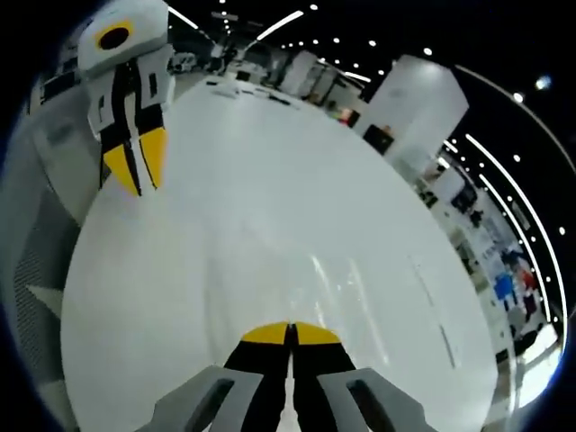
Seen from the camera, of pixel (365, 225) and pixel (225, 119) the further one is pixel (225, 119).
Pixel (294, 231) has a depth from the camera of 26.8 centimeters.
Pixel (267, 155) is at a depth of 38.5 centimeters.
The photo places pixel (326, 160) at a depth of 51.6 centimeters.
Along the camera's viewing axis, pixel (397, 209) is 54.5 centimeters out.
